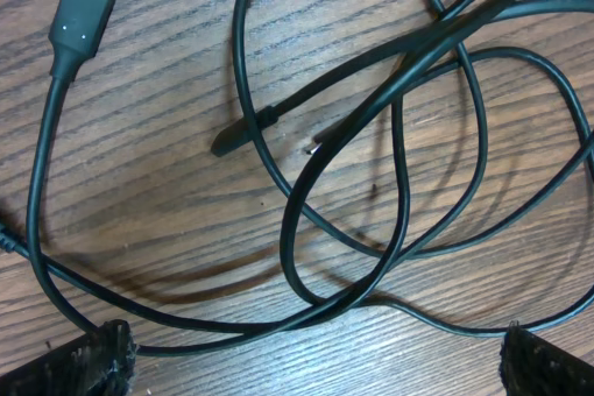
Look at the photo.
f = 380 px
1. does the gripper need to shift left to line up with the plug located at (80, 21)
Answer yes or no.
yes
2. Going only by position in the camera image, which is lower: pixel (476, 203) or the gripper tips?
The gripper tips are lower in the camera image.
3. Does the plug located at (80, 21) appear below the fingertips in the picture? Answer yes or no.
No.
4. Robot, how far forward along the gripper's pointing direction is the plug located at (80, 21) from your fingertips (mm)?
It's 79 mm.
